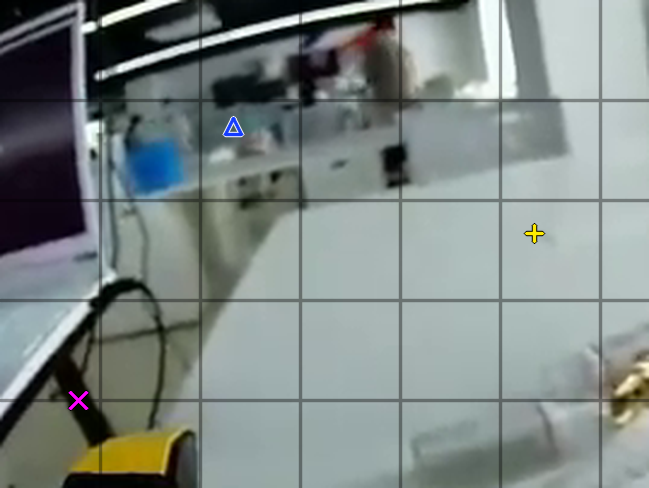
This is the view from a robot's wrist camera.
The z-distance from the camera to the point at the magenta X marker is 0.56 m.
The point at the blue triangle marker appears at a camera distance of 5.35 m.
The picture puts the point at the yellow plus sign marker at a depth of 0.66 m.
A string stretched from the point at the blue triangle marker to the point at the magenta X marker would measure 5.05 m.
